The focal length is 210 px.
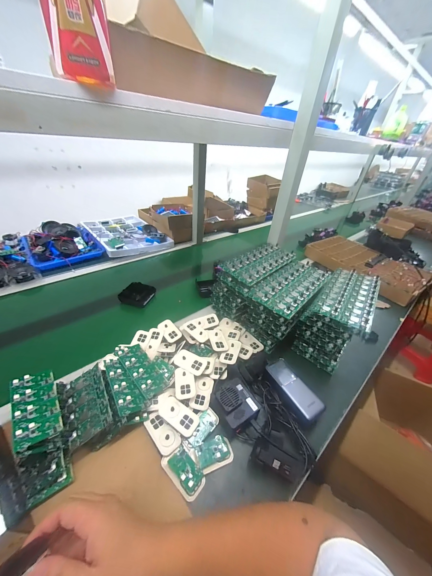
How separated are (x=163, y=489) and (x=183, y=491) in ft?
0.10

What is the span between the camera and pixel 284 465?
0.34m

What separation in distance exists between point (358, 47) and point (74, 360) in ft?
7.83

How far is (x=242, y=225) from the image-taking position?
1284mm

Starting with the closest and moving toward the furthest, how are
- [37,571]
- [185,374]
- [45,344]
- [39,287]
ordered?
[37,571]
[185,374]
[45,344]
[39,287]

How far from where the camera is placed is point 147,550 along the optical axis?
23.4cm

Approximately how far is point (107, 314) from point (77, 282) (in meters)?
0.27

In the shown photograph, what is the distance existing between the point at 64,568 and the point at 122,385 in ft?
0.71

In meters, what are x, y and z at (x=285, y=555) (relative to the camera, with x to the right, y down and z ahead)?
(0.084, 0.321, 0.252)

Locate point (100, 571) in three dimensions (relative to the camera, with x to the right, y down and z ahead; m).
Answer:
(-0.118, 0.290, 0.215)

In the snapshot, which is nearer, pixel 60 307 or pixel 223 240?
pixel 60 307

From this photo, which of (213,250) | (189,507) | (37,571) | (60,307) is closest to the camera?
(37,571)

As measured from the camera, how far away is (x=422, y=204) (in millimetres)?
2032

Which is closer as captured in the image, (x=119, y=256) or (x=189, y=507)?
(x=189, y=507)

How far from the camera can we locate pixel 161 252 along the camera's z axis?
3.272 ft

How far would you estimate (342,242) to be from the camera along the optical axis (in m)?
1.12

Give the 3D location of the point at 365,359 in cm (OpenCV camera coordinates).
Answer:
(43.9, 21.0, 61.7)

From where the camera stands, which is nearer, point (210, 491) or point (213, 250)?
point (210, 491)

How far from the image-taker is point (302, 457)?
0.37 m

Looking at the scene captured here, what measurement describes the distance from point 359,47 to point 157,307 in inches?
83.71

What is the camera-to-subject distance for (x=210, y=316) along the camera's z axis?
2.018ft

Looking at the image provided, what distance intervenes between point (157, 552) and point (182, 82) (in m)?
0.69

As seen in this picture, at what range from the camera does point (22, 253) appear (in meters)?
0.84
